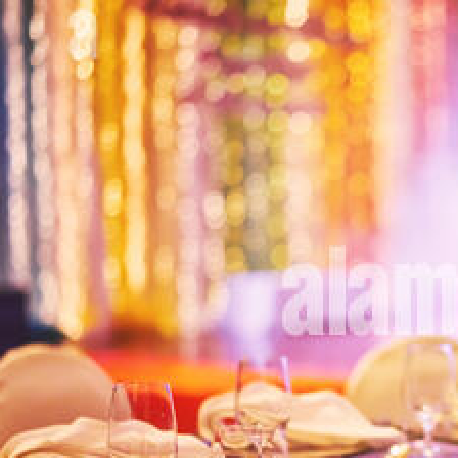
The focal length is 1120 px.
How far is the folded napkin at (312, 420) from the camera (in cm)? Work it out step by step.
Edge pixels: (198, 432), (401, 433)
True size ≈ 37.3 cm
Apparent size = sqrt((401 - 198)^2 + (433 - 432)^2) = 203 px
Depth = focal length * true size / apparent size = 1120 * 37.3 / 203 = 205.8 cm
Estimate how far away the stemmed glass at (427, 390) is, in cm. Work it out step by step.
Edge pixels: (430, 338), (430, 457)
True size ≈ 19.5 cm
Apparent size = 457 - 338 = 119 px
Depth = focal length * true size / apparent size = 1120 * 19.5 / 119 = 183.5 cm
